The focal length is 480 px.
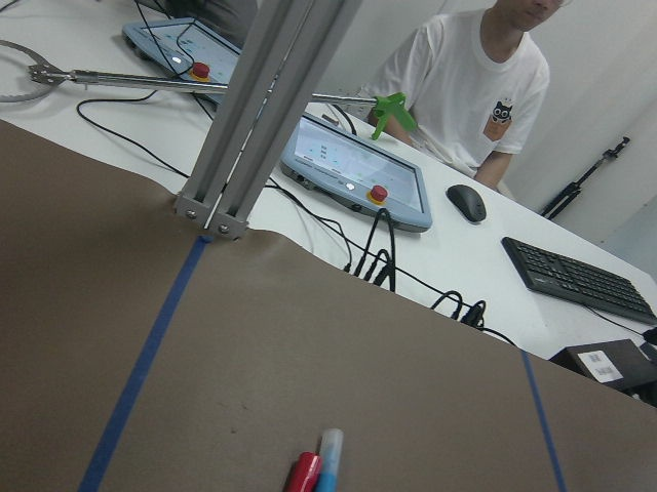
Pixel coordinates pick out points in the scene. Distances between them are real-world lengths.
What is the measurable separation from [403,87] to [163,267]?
115.3cm

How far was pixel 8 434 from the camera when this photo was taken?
0.878ft

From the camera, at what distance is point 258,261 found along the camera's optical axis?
46.3 cm

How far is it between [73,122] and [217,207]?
340 millimetres

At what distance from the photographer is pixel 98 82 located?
0.69 meters

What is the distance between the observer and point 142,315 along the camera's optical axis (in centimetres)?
36.2

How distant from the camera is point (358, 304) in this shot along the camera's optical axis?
1.618 feet

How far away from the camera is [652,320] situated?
1.11 meters

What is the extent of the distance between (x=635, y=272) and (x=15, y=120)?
58.50 inches

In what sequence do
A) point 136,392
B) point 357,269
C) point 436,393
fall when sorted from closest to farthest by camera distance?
point 136,392 → point 436,393 → point 357,269

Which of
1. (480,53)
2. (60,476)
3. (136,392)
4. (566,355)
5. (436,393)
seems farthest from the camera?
(480,53)

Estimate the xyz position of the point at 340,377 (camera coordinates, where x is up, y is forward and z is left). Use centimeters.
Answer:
(-11.3, 41.4, -1.0)

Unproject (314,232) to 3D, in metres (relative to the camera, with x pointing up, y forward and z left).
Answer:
(0.024, 0.736, 0.021)

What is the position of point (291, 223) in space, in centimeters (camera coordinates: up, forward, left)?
(3.6, 72.2, 5.7)

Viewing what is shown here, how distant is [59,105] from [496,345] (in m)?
0.66

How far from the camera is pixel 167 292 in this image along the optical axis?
0.39 meters

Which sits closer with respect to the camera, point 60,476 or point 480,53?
point 60,476

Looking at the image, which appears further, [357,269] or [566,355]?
[566,355]

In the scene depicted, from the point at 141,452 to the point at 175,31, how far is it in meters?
0.84

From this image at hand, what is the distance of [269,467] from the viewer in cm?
32.8

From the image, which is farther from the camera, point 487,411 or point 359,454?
point 487,411

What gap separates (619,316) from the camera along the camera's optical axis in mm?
1077

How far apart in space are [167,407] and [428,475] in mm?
216
